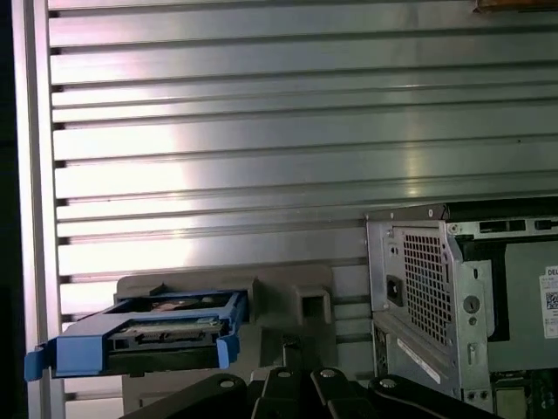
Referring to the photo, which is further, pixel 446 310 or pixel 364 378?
pixel 364 378

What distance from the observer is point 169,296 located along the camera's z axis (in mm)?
321

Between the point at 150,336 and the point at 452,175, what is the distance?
0.33 m

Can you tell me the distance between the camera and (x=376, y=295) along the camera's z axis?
34.5 centimetres

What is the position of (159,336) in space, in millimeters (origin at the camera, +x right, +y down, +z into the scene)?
(-70, 72, 200)

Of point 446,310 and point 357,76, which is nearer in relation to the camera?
point 446,310

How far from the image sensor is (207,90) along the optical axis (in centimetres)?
35.9

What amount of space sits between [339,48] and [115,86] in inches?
9.41

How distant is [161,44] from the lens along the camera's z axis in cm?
36.0

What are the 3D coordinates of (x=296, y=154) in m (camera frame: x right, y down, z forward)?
(0.017, -0.061, 0.359)

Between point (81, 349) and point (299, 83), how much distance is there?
303 millimetres

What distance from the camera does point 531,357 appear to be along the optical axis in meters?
0.20

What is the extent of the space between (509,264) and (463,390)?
7.7 cm

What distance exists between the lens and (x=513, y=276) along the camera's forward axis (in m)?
0.20

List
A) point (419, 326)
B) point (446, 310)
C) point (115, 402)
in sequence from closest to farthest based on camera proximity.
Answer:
point (446, 310), point (419, 326), point (115, 402)

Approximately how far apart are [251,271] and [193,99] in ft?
0.62

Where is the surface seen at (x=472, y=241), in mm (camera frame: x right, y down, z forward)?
(108, 15, 192)

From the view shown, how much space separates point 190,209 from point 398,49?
0.28m

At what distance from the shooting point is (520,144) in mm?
367

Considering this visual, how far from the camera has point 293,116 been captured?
0.36 m

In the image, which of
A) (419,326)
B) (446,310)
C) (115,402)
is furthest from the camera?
(115,402)

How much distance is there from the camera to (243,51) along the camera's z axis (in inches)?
14.20

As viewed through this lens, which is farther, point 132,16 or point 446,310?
point 132,16
